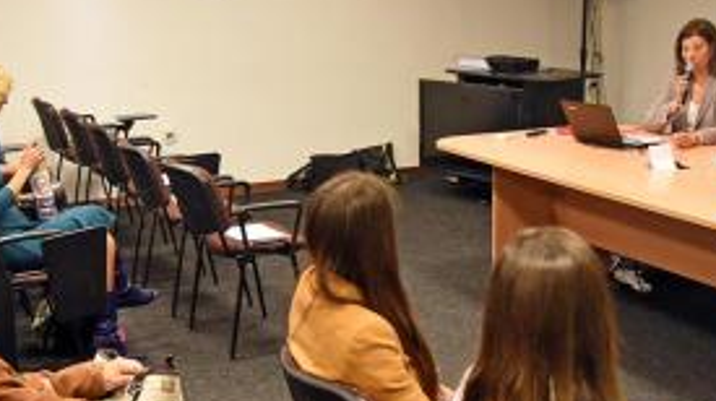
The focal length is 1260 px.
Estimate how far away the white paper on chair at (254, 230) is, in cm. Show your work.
Edge pixels: (225, 234), (290, 234)
True span: about 25.6 cm
Span in the image = 290 - 225 = 65 px
Depth = focal length * true span / span in the image = 1260 * 25.6 / 65 = 496.2 cm
